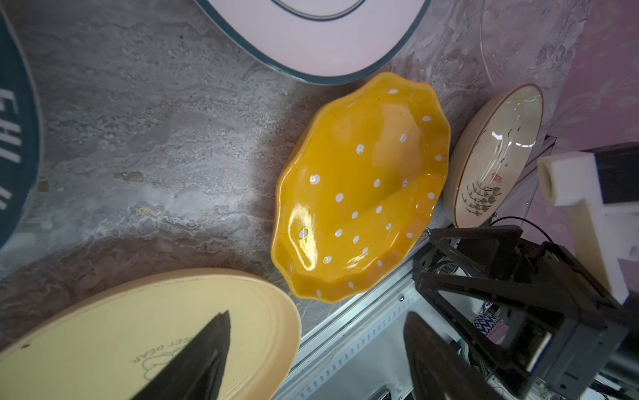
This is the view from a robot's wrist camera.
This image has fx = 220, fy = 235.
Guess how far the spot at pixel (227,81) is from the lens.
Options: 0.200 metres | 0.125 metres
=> 0.125 metres
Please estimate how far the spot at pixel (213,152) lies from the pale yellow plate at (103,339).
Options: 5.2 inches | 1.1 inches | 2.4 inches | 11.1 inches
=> 5.2 inches
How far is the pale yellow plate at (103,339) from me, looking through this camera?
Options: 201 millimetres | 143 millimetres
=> 143 millimetres
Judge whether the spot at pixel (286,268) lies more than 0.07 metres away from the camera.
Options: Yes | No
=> Yes
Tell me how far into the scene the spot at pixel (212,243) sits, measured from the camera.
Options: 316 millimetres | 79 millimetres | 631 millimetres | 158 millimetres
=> 158 millimetres
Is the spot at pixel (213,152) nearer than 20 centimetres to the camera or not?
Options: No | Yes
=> Yes
